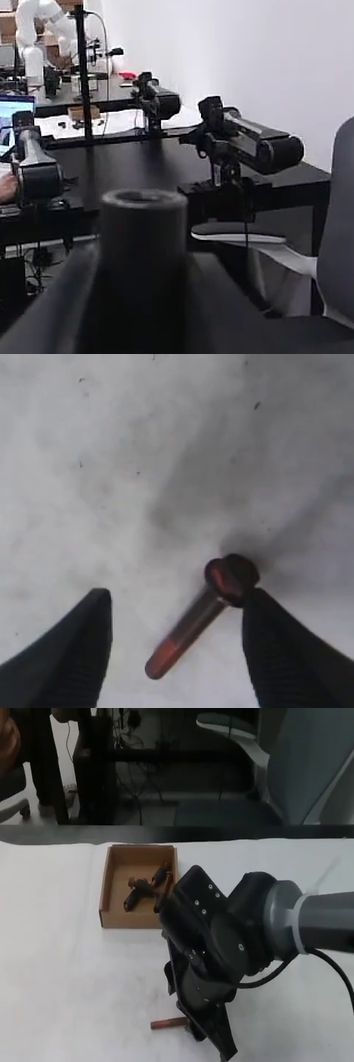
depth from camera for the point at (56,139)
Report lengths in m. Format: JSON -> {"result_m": 2.26}
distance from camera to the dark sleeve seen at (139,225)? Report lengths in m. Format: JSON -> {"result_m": 0.11}
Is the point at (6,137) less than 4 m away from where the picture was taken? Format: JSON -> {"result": true}
